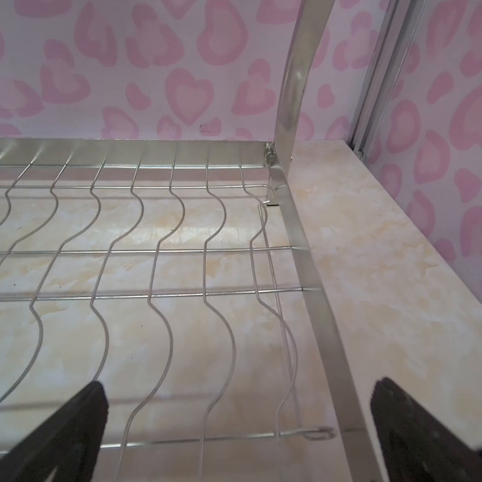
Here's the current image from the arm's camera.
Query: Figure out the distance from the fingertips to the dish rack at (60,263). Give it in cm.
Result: about 23.7 centimeters
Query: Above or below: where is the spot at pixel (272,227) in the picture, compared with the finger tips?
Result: above
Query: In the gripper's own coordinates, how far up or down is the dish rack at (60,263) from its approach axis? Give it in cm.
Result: down 4.4 centimeters
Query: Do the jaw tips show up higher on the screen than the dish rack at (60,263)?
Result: no
